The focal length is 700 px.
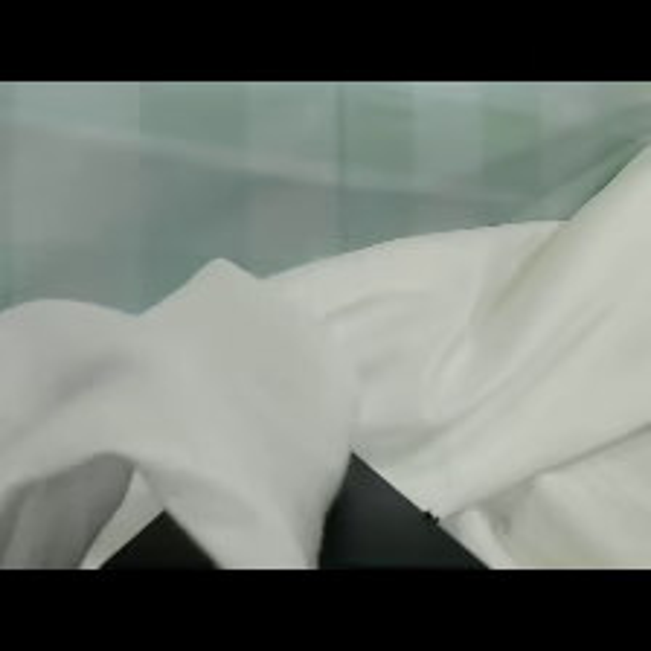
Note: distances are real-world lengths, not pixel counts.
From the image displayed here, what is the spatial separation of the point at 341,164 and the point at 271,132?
31 millimetres

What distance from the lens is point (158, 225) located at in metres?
0.230

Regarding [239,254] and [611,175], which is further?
[611,175]

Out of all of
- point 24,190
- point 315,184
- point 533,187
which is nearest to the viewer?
point 24,190

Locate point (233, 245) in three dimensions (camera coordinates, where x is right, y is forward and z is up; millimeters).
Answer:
(-24, 244, 32)

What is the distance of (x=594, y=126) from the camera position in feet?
1.156

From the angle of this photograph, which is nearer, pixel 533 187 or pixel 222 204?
pixel 222 204

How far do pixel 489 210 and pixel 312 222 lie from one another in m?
0.094

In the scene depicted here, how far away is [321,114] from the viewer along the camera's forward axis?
10.52 inches

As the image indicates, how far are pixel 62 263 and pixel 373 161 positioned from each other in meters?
0.130

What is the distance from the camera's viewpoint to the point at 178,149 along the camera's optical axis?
0.236 metres

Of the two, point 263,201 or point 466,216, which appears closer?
point 263,201

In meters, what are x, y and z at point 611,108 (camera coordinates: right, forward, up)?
(0.159, 0.361, 0.118)

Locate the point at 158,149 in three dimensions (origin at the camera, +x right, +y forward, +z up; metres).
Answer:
(-0.048, 0.232, 0.062)

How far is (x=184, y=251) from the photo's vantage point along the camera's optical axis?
0.235 metres

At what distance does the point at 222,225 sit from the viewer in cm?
24.2

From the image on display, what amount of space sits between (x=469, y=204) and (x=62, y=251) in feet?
0.572

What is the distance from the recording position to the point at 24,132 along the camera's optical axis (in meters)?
0.211

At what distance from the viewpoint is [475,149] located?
0.308 m

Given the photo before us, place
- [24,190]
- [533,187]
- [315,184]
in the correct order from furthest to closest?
[533,187] > [315,184] > [24,190]

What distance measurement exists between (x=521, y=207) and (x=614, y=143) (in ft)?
0.271

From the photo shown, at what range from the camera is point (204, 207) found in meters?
0.239

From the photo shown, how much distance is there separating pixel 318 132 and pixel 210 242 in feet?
0.212
